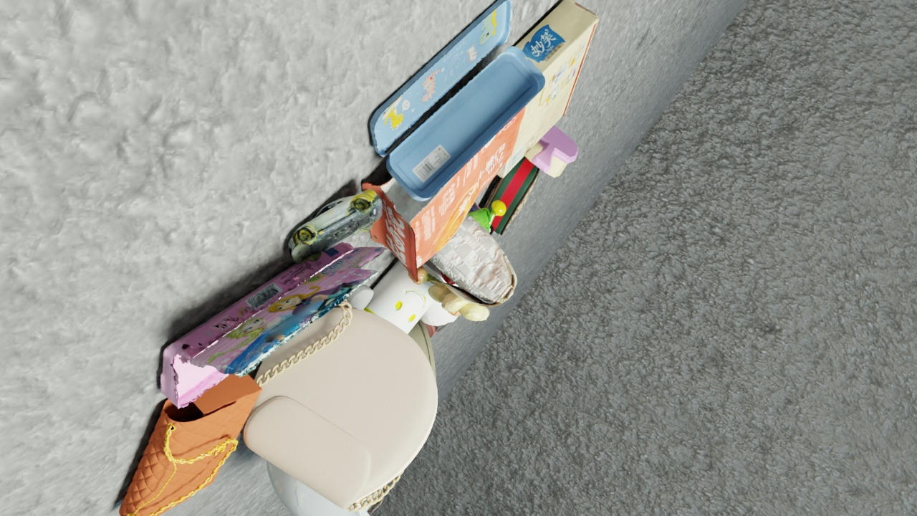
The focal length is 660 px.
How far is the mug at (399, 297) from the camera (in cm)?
96.7
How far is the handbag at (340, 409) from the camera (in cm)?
77.9
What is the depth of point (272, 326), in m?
0.605
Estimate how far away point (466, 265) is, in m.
0.841
